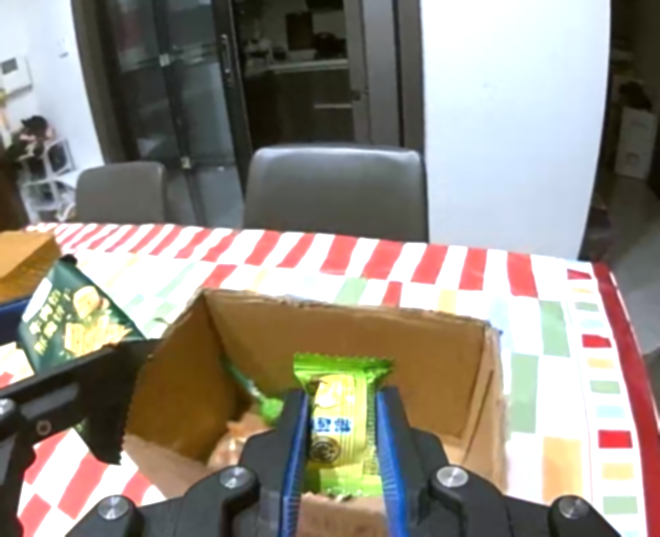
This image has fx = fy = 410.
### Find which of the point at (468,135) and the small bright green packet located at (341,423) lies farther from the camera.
point at (468,135)

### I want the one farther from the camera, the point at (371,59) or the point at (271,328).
point at (371,59)

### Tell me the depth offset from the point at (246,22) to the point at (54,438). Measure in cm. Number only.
-291.0

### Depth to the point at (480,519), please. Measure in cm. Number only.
6.0

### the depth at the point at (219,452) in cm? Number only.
33.9

